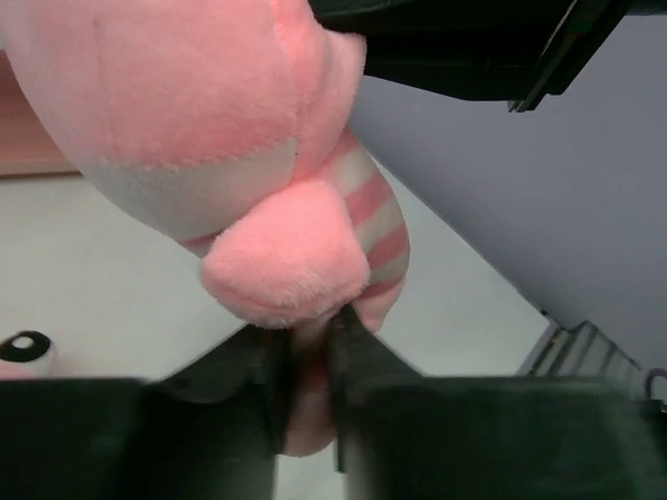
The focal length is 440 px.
### which is nearer, the point at (339, 190) or the point at (439, 434)
the point at (439, 434)

### which is nearer, the point at (605, 268) or the point at (379, 60)
the point at (379, 60)

### which is nearer, the point at (633, 312) or the point at (292, 461)
the point at (292, 461)

### Give me the depth of the point at (65, 122). In cm, please.
9.5 centimetres

### How long would a straight line from the point at (379, 60) to the point at (439, 434) be, in cm?
12.5 centimetres

